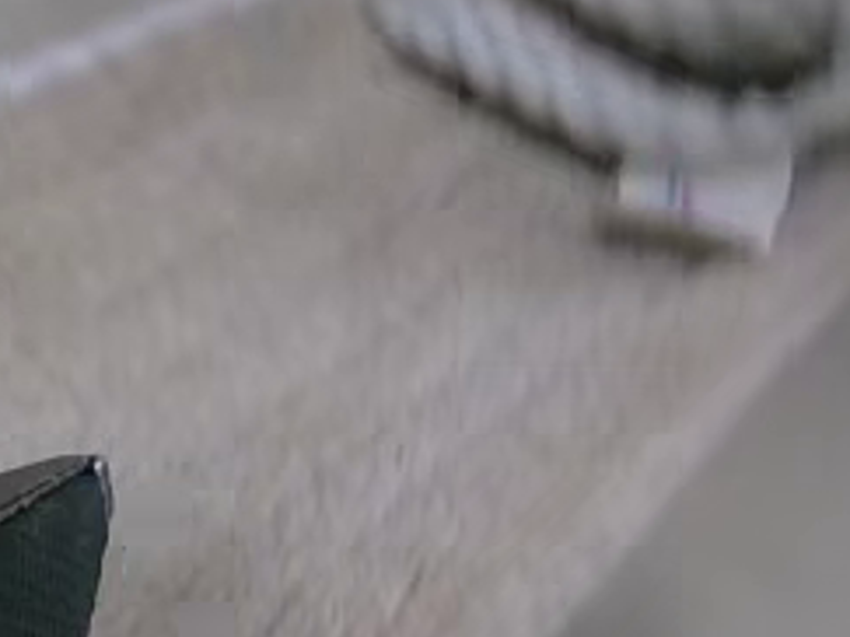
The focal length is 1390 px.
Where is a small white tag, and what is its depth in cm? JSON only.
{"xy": [725, 204], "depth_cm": 20.8}
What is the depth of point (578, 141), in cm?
21.7
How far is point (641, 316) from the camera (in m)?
0.194
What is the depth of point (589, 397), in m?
0.180
